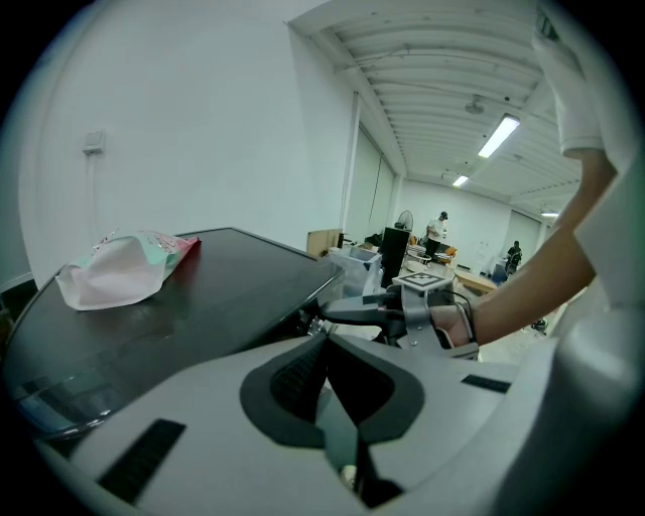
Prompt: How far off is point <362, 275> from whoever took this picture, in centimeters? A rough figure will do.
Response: Approx. 135 centimetres.

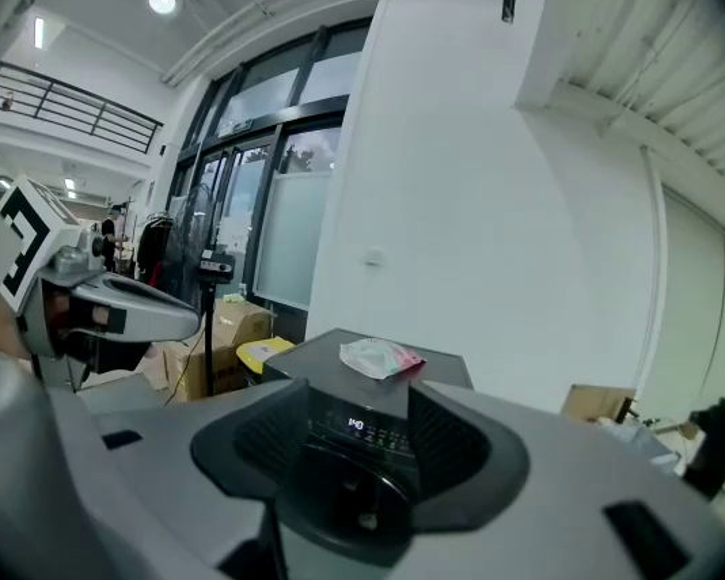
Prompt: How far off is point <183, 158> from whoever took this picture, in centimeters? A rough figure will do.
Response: Approx. 252 centimetres.

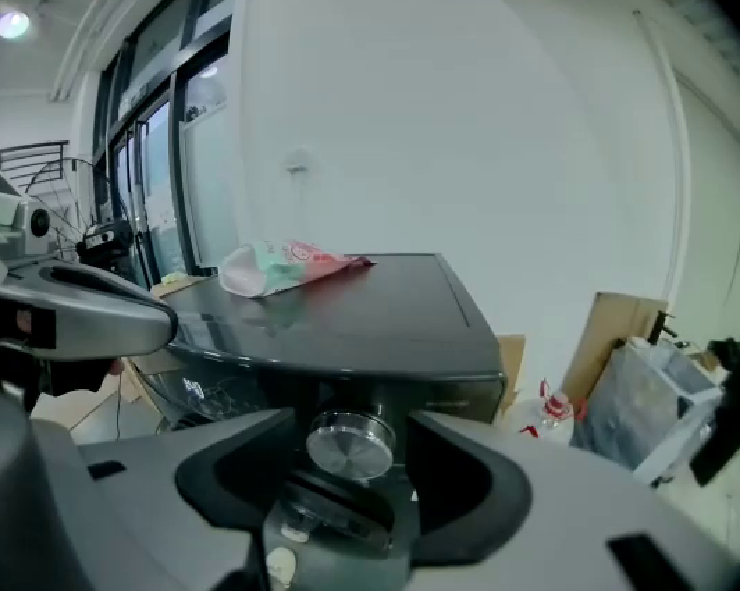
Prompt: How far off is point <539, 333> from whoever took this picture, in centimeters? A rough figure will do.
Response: Approx. 81 centimetres.

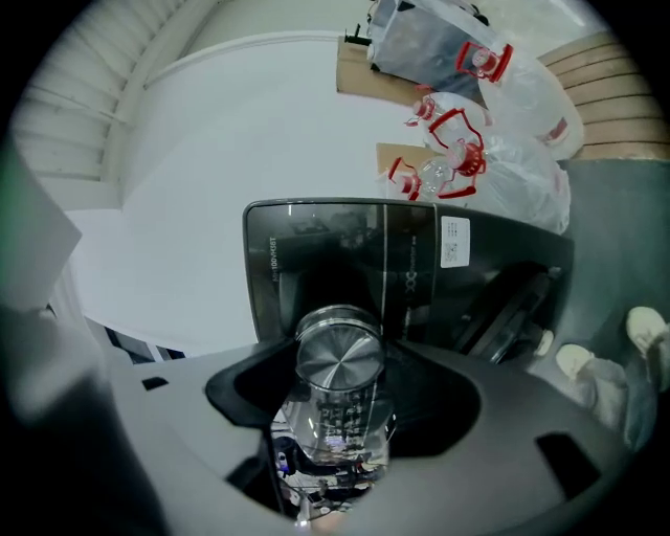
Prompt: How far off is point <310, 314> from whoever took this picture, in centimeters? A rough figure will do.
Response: Approx. 11 centimetres.

